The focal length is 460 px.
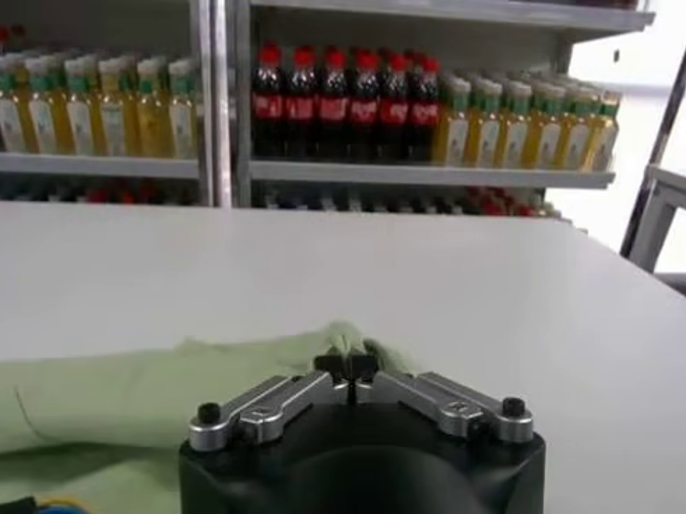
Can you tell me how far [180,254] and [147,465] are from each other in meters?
0.212

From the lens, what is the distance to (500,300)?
1.250ft

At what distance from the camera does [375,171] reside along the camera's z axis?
106.2cm

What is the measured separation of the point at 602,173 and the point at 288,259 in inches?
39.27

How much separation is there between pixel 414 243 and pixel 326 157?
64.4cm

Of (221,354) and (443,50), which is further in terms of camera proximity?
(443,50)

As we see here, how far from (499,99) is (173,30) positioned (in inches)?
34.12

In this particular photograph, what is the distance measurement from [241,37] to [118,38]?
507 mm

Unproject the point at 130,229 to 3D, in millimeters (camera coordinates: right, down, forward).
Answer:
(-218, -28, 463)

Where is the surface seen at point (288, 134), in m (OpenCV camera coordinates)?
(-0.126, -0.281, 1.052)

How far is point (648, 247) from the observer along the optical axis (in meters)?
1.002

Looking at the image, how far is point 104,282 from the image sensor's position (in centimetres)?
35.9

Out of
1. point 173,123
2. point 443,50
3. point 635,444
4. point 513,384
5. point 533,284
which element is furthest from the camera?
point 443,50

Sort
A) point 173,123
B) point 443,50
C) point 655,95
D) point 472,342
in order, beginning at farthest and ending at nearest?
point 655,95 > point 443,50 > point 173,123 > point 472,342

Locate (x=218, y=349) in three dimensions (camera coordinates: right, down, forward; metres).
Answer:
(-0.079, 0.059, 0.286)

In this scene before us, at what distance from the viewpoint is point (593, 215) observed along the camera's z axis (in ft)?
5.671

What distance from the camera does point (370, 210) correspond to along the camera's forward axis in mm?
1277

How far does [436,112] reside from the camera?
1.048 meters

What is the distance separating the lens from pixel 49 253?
40.3cm

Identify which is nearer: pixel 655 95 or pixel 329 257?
pixel 329 257

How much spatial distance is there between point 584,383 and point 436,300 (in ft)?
0.403

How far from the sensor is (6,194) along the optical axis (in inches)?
45.71

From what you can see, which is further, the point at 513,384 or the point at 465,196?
the point at 465,196
